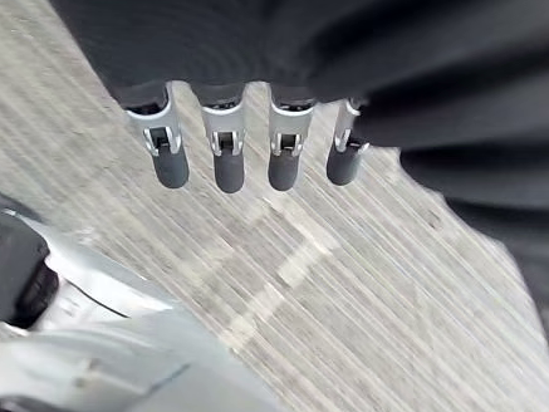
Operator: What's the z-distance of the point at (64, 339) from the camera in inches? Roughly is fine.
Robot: 7 inches
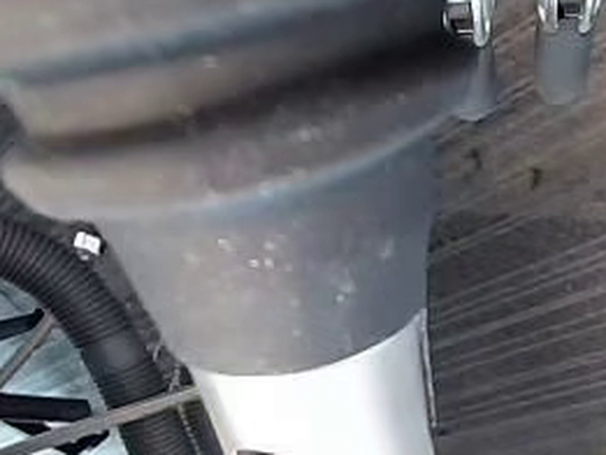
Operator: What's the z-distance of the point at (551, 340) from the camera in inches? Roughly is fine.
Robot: 24 inches
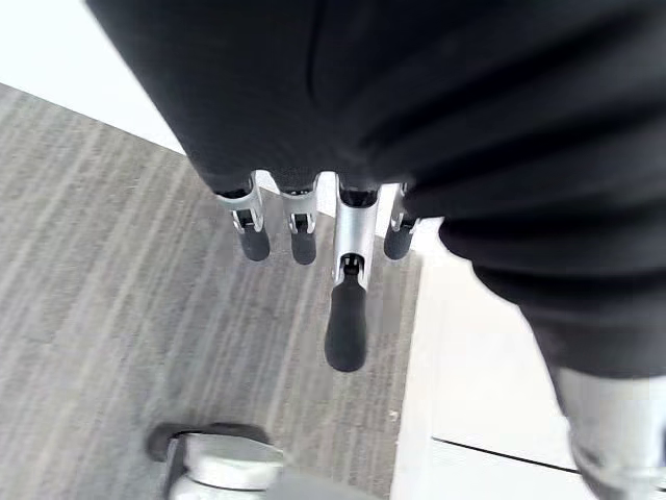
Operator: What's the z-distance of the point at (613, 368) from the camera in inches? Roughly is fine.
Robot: 3 inches
